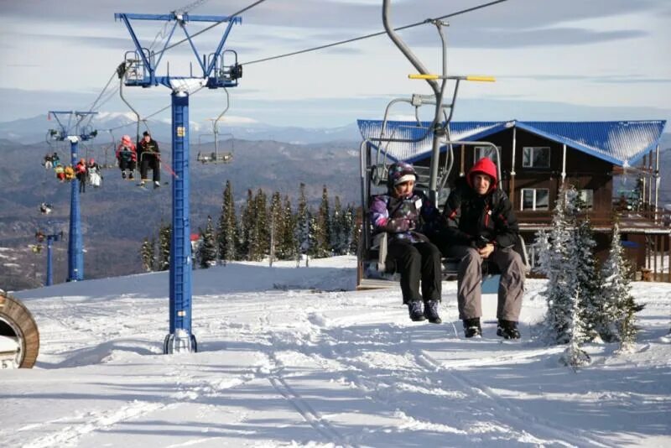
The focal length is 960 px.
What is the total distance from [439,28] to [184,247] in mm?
11556

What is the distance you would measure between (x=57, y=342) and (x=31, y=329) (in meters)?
5.86

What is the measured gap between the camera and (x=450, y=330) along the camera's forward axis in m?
23.6

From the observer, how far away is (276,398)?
1598 centimetres

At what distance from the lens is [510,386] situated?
56.3 ft

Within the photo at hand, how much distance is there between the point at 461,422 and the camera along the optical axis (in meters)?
14.2

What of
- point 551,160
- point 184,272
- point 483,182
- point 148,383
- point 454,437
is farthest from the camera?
point 551,160

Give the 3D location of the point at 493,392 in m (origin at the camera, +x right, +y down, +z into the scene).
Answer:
(2.72, 2.90, 16.59)

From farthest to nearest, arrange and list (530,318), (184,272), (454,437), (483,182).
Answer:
(530,318), (184,272), (454,437), (483,182)

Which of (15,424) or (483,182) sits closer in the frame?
(483,182)

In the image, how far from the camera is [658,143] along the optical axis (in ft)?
135

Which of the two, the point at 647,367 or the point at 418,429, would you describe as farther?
the point at 647,367

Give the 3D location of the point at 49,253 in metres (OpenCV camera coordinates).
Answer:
(-18.62, 1.94, 62.81)

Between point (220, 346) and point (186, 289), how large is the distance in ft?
6.32

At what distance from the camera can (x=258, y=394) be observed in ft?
53.5

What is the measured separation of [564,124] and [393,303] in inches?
697

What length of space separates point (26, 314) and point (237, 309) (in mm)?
11399

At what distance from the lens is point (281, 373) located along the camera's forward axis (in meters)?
18.4

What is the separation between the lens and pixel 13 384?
17.5 meters

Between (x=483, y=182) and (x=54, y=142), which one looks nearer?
(x=483, y=182)

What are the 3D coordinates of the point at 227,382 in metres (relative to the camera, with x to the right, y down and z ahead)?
(-1.96, 2.87, 17.48)

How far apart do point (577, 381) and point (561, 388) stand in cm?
70

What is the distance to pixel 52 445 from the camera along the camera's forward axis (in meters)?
13.0
